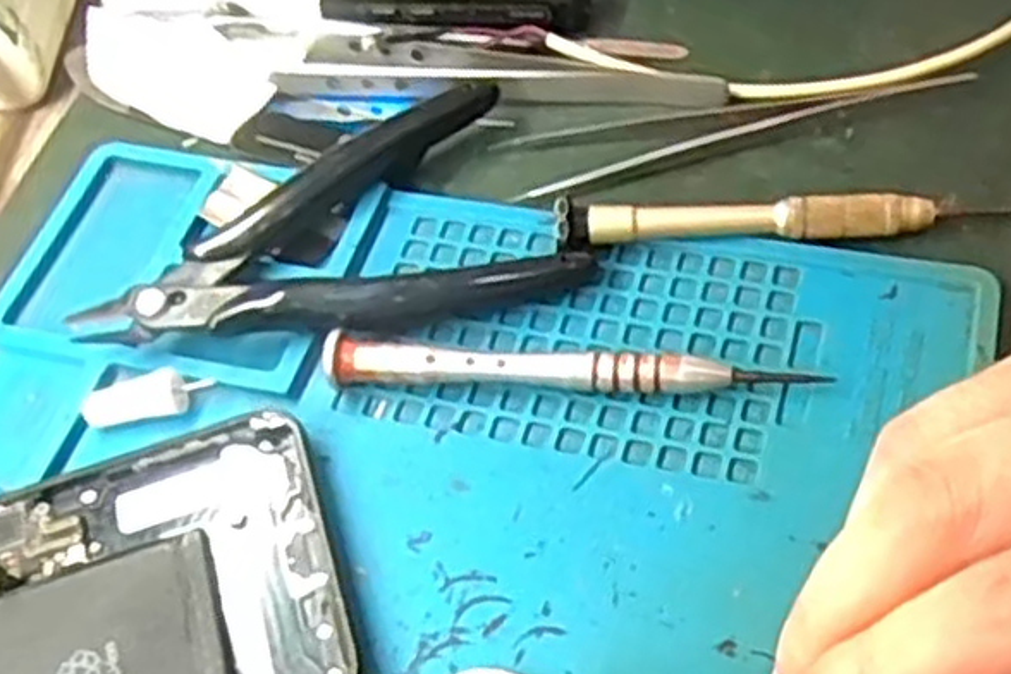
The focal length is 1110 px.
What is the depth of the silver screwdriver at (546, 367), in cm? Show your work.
Edge pixels: (323, 347), (830, 381)
True size across the line of sight ≈ 11.9 cm
Size in the image = √((830 − 323)² + (381 − 347)²) = 508 px
Distance from the camera = focal length × true size ÷ size in the image = 1110 × 11.9 ÷ 508 = 26.0 cm
